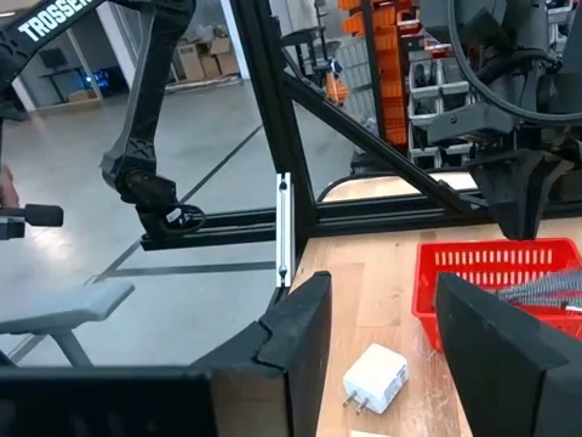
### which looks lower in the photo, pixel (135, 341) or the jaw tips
pixel (135, 341)

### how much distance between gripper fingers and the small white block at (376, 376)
9.6 in

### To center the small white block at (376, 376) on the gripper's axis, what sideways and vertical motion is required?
0.6 in to the right and 7.1 in down

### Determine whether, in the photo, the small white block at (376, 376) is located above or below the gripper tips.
below

